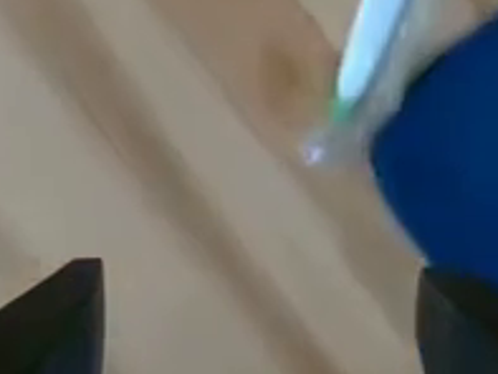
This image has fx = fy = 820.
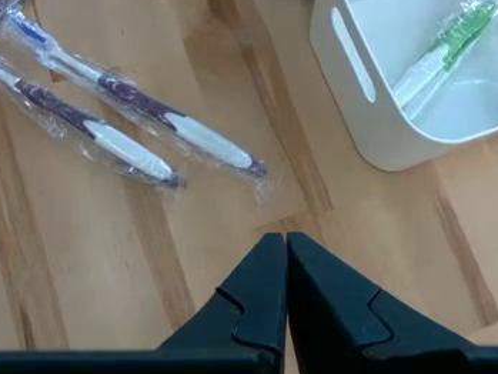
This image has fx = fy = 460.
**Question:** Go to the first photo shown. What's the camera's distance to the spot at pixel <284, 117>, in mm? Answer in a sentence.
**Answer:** From the lens, the spot at pixel <284, 117> is about 293 mm away.

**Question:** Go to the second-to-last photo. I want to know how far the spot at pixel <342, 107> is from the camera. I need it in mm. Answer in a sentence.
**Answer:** Seen from the camera, the spot at pixel <342, 107> lies at a depth of 293 mm.

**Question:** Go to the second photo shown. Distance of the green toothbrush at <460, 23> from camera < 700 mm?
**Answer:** yes

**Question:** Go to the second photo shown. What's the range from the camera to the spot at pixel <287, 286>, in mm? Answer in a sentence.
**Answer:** Along the camera's viewing axis, the spot at pixel <287, 286> is 84 mm out.

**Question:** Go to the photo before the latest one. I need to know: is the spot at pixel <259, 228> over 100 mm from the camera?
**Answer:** yes

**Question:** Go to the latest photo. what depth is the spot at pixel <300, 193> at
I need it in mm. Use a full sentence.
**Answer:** The camera's distance to the spot at pixel <300, 193> comes out to 292 mm.

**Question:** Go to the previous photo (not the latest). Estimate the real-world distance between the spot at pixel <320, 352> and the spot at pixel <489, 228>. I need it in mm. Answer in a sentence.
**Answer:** The distance separating the spot at pixel <320, 352> and the spot at pixel <489, 228> is roughly 81 mm.

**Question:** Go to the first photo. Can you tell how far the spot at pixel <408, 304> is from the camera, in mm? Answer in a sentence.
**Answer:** In camera coordinates, the spot at pixel <408, 304> has a depth of 326 mm.

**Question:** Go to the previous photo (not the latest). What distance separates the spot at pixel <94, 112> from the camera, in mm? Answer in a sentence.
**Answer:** The estimated depth of the spot at pixel <94, 112> from the camera is 285 mm.

